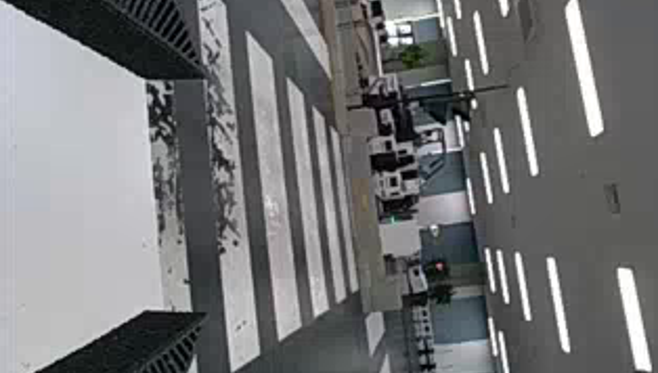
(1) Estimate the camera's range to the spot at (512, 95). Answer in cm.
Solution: Around 676.3 cm.
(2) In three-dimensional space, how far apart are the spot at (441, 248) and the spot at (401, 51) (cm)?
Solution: Around 631.5 cm.
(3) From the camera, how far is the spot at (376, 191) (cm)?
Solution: Around 932.6 cm.
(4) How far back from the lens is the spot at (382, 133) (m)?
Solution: Around 9.345 m.
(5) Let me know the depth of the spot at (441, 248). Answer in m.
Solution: Around 14.151 m.
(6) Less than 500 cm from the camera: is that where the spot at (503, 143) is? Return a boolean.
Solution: False
